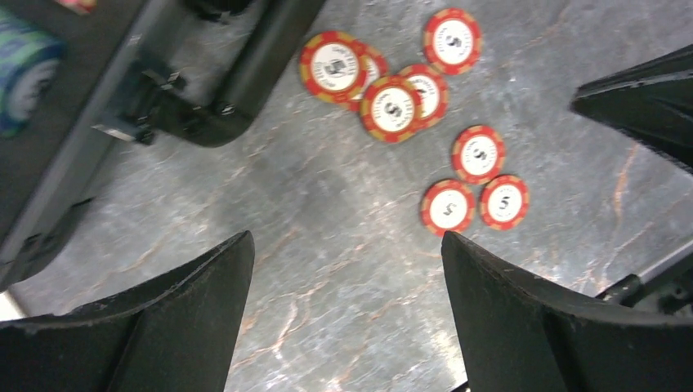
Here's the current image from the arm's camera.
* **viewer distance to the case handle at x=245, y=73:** 17.6cm
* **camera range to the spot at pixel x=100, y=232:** 19.3cm
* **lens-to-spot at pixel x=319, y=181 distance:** 21.8cm
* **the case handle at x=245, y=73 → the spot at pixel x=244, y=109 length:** 1.7cm
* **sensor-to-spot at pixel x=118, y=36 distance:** 13.1cm
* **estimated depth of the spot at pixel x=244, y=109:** 18.2cm
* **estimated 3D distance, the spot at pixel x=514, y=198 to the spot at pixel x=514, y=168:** 2.2cm
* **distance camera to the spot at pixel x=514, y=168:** 25.0cm
